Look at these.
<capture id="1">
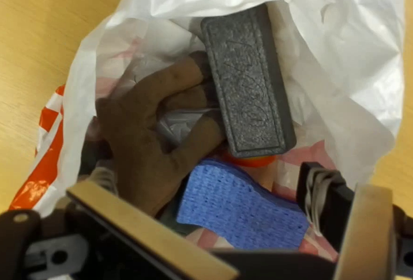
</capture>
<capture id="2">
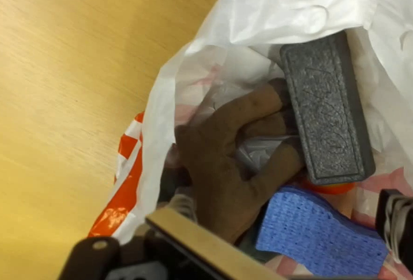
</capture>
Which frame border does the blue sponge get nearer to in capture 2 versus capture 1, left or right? right
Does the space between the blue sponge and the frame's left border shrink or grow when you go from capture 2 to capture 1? shrink
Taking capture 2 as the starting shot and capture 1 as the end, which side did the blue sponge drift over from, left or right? right
